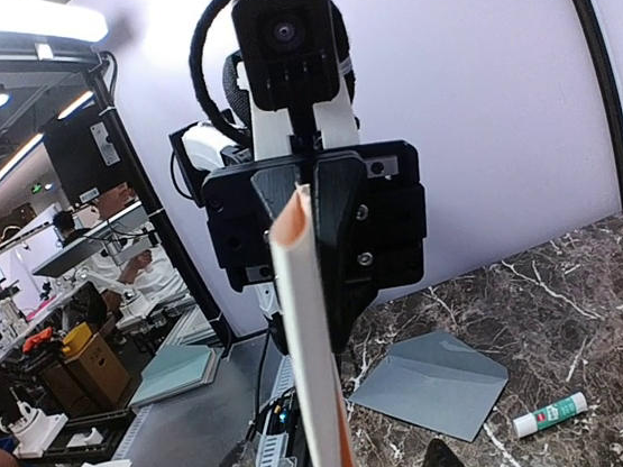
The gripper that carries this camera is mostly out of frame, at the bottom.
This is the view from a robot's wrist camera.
Euclidean distance, fingertips → the teal-and-white glue stick? Measure in m. Format: JSON

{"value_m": 0.392}

